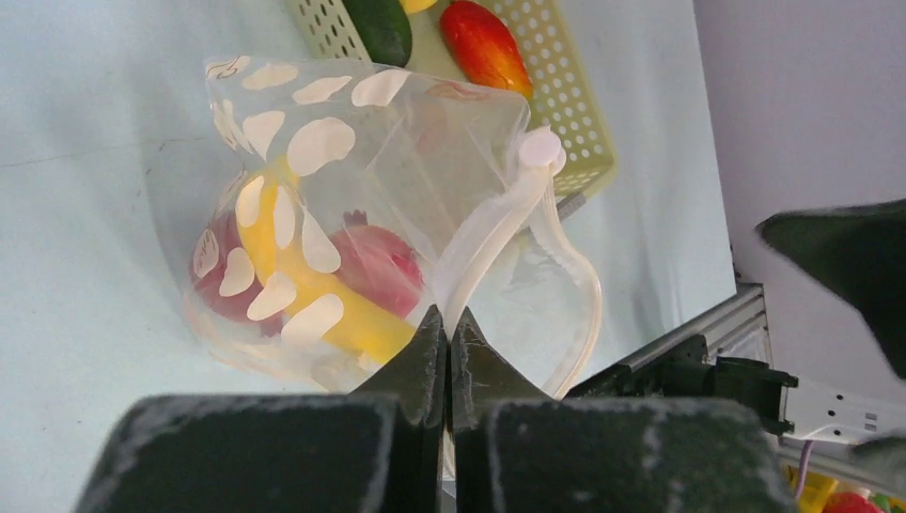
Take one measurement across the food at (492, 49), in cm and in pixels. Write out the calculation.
True size: about 5.3 cm
Endpoints: (459, 66), (513, 39)
Size in the image = sqrt((513 - 459)^2 + (66 - 39)^2) = 60 px
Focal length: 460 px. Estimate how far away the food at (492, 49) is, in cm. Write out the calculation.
Distance = focal length * true size / size in the image = 460 * 5.3 / 60 = 40.6 cm
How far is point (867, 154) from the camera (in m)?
0.625
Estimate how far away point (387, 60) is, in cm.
35.4
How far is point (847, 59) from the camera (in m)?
0.617
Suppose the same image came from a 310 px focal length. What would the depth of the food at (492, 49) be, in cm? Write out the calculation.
Distance = focal length * true size / size in the image = 310 * 5.3 / 60 = 27.4 cm
